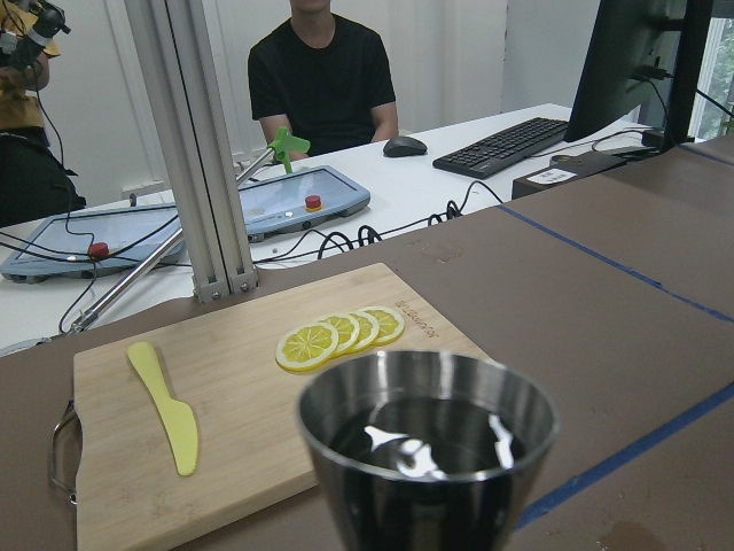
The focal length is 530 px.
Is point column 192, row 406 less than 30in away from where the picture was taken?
yes

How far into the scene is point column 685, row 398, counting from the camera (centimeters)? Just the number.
42.7

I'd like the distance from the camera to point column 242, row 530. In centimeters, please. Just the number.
35.0

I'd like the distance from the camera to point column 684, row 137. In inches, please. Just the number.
39.8

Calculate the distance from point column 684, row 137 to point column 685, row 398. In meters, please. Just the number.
0.773

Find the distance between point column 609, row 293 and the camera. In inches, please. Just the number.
22.1

